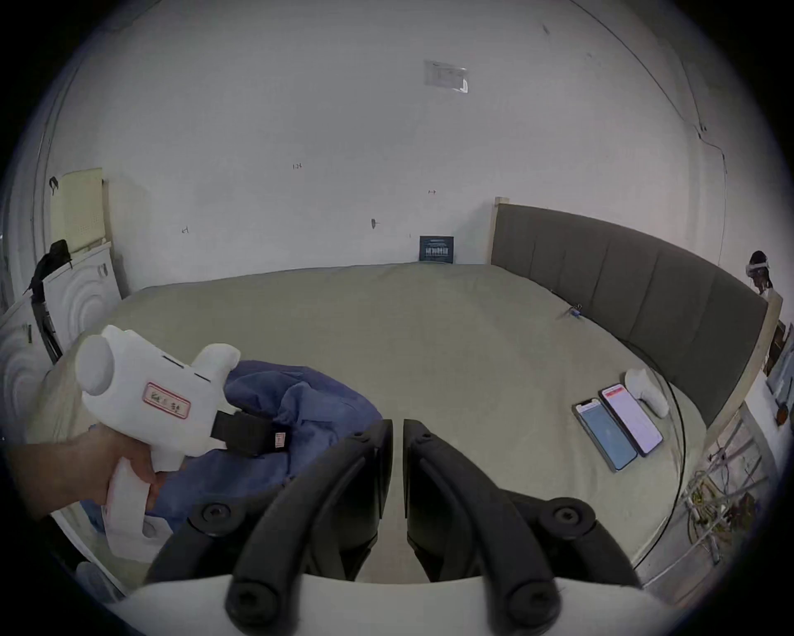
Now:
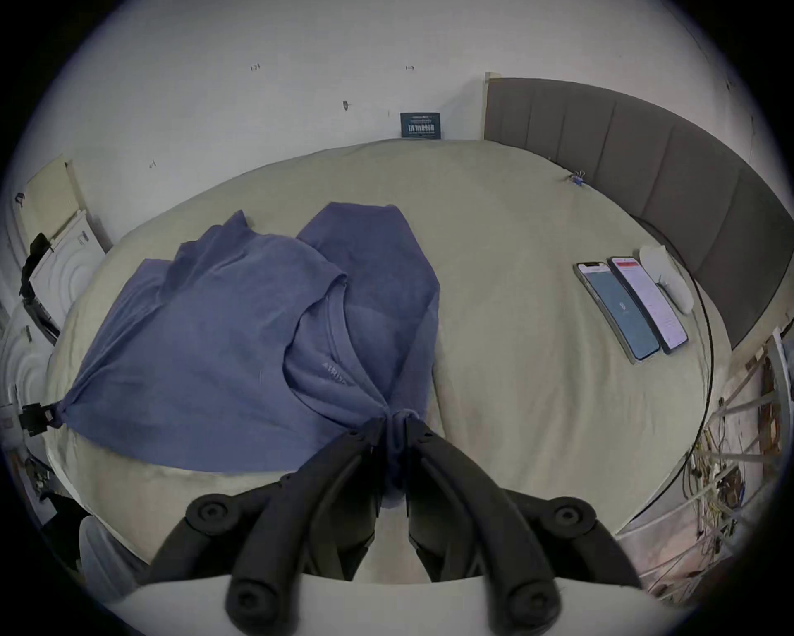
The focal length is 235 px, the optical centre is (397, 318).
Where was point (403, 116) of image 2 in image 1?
[422, 239]
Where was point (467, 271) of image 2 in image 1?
[498, 426]
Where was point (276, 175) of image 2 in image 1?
[311, 290]
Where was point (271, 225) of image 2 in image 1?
[328, 363]
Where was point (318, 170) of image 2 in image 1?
[355, 298]
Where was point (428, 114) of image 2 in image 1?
[444, 238]
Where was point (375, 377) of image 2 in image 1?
hidden
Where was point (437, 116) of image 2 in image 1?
[451, 239]
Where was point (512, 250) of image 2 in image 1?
[528, 402]
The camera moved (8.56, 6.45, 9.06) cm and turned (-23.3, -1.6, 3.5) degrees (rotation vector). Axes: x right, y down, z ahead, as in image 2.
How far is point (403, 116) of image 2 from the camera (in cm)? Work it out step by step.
Same point in image 1: (422, 239)
Lens distortion: too large to triangulate
Estimated depth ~ 74.6 cm
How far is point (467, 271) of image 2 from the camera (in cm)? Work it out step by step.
Same point in image 1: (498, 426)
Lens distortion: too large to triangulate
Estimated depth ~ 23.1 cm
